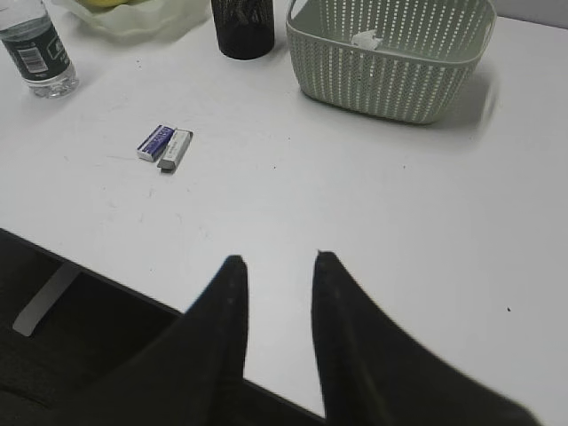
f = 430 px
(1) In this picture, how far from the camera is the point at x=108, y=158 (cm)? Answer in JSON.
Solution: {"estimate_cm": 46.6}
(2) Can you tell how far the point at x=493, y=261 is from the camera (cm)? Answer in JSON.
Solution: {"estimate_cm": 37.2}
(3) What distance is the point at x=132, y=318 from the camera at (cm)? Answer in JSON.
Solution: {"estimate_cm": 111.9}
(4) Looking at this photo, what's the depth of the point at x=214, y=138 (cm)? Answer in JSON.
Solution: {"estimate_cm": 47.8}
